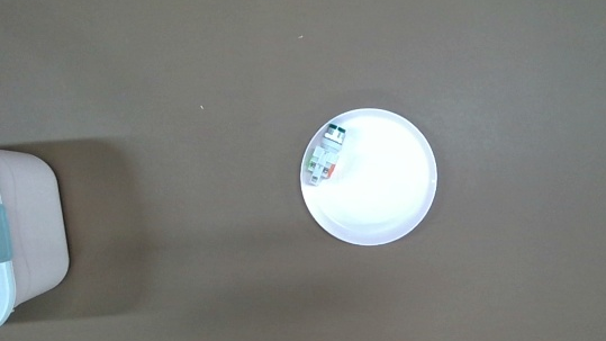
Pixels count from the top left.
### Looking at the picture, what's the actual width of the pink plate? Tell me briefly.
18.6 cm, roughly.

### Could you tell me how far apart the box at (28, 230) and the pink plate at (388, 197) really are? Tell me briefly.
Roughly 46.3 cm in a straight line.

